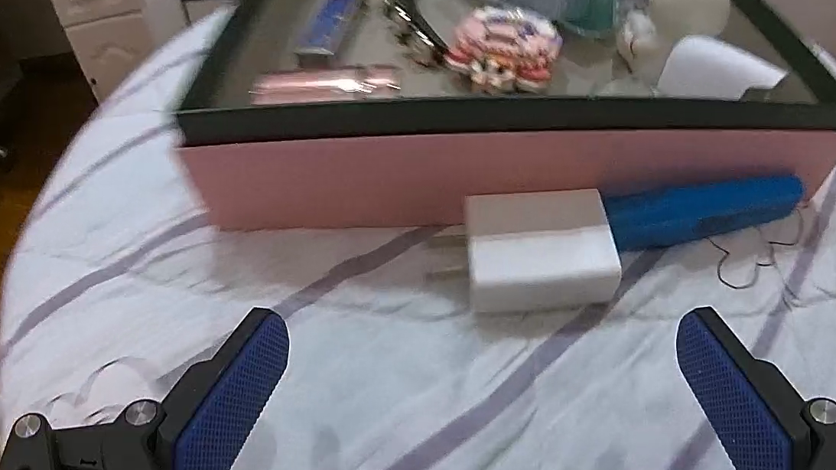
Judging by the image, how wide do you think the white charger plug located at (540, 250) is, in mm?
Around 50 mm across.
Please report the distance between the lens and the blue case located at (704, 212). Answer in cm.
It's roughly 16.8 cm from the lens.
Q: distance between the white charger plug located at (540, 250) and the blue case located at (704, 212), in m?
Estimated: 0.070 m.
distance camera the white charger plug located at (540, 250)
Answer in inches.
Approximately 6.0 in.
